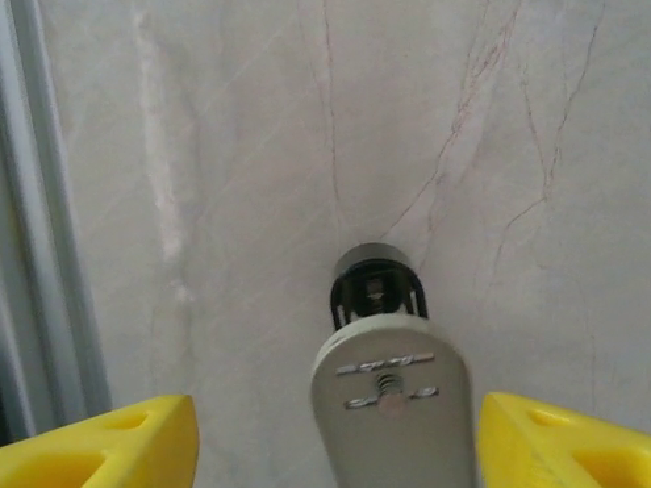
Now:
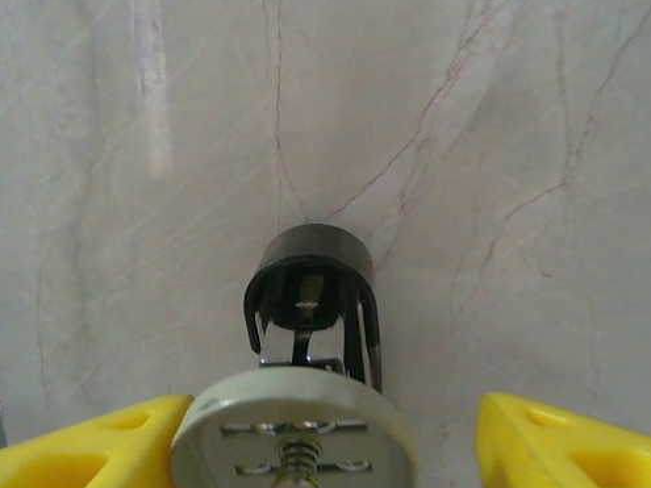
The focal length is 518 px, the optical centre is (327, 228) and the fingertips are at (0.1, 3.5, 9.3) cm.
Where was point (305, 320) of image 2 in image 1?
[377, 305]
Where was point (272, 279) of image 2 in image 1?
[347, 282]
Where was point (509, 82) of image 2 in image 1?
[496, 130]
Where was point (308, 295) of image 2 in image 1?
[374, 290]
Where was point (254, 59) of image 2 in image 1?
[315, 132]
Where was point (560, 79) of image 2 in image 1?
[531, 125]
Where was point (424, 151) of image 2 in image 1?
[442, 185]
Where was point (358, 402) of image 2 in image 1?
[432, 330]
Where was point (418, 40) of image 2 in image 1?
[430, 108]
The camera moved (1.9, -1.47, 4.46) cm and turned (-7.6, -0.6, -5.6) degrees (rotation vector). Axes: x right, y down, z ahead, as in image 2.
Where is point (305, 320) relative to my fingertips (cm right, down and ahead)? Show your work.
In image 1: (377, 305)
Lens distortion: small
With the camera's turn undone = (377, 305) rotated by (7.6, 0.6, 5.6) degrees = (378, 241)
Shift in y = 241 - 320 = -79 px
Pixels from centre = 241 - 228 = 13 px
Depth = (focal length * move down - pixels from centre * move ahead) / shift = (518 * (-1.47) - 13 * 4.46) / (-79) = (-761.46 - 57.98) / (-79) = -819.44 / (-79) = 10.4 cm
Right of the camera = (x - centre x) * depth / focal length = (305 - 327) * 10.4 / 518 = -0.4 cm
Down from the camera = (y - centre y) * depth / focal length = (320 - 228) * 10.4 / 518 = 1.8 cm
Offset = (right, down, depth) - fingertips = (-0.4, 1.8, 10.4) - (0.1, 3.5, 9.3) = (-0.5, -1.7, 1.1) cm
Is that point where the fingertips would close? no
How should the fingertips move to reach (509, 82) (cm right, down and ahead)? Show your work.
In image 1: (496, 130)
Lens distortion: small
With the camera's turn undone = (496, 130) rotated by (7.6, 0.6, 5.6) degrees = (520, 74)
Shift in x = 520 - 509 = 11 px
Pixels from centre = 520 - 327 = 193 px
Depth = (focal length * move right - pixels from centre * move ahead) / shift = (518 * 1.9 - 193 * 4.46) / 11 = (984.2 - 860.78) / 11 = 123.42 / 11 = 11.2 cm
Right of the camera = (x - centre x) * depth / focal length = (509 - 327) * 11.2 / 518 = 3.9 cm
Down from the camera = (y - centre y) * depth / focal length = (82 - 228) * 11.2 / 518 = -3.2 cm
Offset = (right, down, depth) - fingertips = (3.9, -3.2, 11.2) - (0.1, 3.5, 9.3) = (3.8, -6.7, 1.9) cm
Is that point where the fingertips would close? no
